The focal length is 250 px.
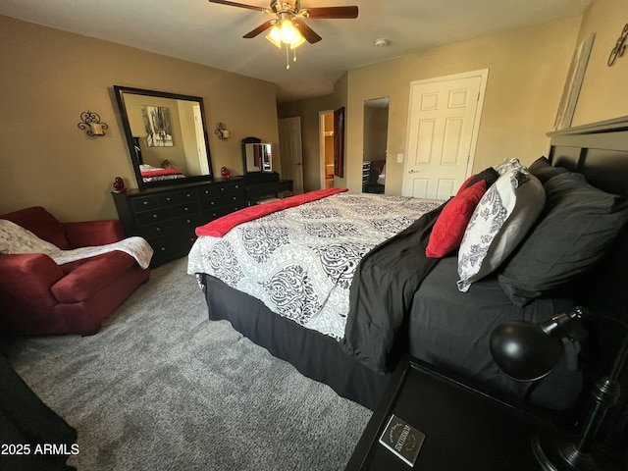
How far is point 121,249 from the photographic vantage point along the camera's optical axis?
7.60 feet

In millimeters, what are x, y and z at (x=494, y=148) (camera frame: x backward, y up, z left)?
(-3170, 1088, -2255)

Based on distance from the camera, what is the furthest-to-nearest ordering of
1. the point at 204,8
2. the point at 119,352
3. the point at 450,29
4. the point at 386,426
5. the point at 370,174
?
the point at 370,174 > the point at 450,29 > the point at 204,8 > the point at 119,352 > the point at 386,426

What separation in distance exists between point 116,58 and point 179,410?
3660mm

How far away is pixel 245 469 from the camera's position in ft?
3.66

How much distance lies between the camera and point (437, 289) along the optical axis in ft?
3.49

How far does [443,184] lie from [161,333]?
3741 mm

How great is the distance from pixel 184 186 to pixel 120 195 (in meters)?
0.71

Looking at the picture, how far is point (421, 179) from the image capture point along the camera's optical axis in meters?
3.74

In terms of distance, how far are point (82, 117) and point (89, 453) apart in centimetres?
313

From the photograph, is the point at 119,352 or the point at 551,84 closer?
the point at 119,352

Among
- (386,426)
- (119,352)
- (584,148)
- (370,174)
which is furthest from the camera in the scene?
(370,174)

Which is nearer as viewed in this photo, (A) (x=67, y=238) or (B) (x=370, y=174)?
(A) (x=67, y=238)

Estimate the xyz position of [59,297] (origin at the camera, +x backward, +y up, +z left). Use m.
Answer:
(-1.79, -0.44, 1.80)

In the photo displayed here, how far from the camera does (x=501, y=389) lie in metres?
0.96

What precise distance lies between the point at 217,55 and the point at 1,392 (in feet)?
12.3

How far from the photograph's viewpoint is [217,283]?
1.94m

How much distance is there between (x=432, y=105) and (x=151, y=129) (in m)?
3.69

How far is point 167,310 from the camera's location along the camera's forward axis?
2244 mm

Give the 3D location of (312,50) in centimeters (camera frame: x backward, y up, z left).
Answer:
(-316, 231, 2)

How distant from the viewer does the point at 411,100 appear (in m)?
3.52

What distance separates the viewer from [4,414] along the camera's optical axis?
2.98ft

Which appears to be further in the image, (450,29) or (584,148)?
(450,29)
